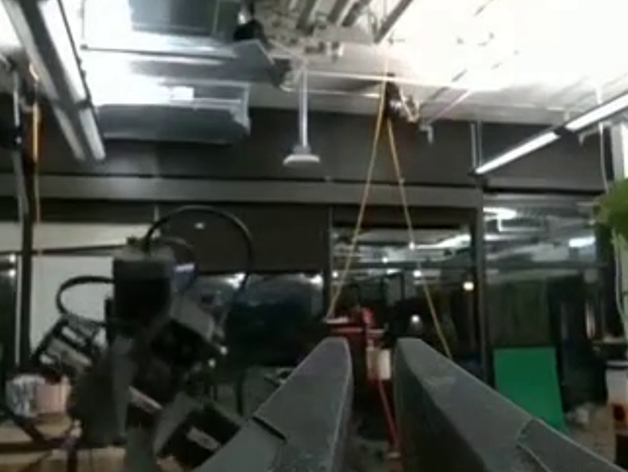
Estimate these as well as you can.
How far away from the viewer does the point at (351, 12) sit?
13 ft.
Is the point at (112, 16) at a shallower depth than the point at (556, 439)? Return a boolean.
False
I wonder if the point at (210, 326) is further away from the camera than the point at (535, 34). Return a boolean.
False
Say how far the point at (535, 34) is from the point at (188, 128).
9 ft.
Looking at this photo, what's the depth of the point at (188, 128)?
17 ft.
